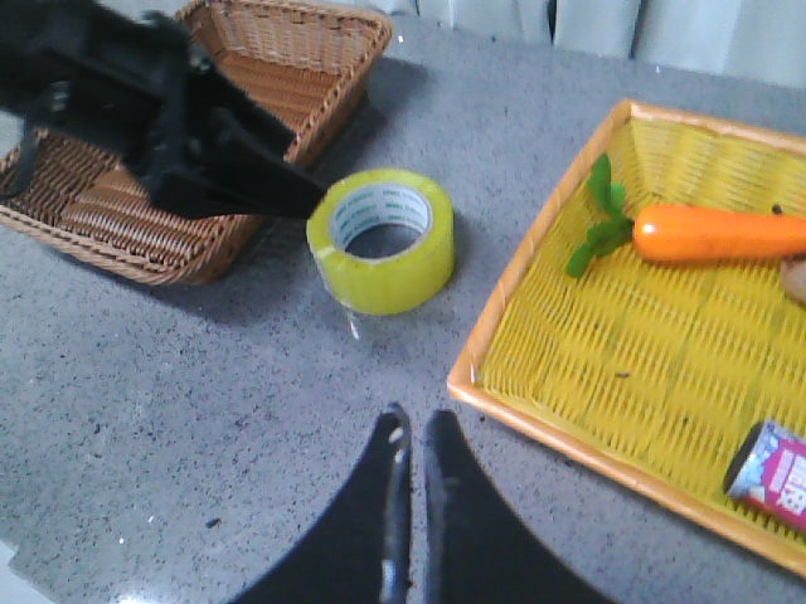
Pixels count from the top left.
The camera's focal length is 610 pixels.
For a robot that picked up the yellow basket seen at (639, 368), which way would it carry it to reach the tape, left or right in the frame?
left
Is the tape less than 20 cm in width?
yes
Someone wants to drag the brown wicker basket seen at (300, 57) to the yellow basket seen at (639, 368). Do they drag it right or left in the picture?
right
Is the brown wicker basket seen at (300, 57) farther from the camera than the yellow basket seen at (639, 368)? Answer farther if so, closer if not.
farther
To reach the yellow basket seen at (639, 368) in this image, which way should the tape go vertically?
down
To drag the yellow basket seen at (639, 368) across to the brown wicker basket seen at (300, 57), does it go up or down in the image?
up
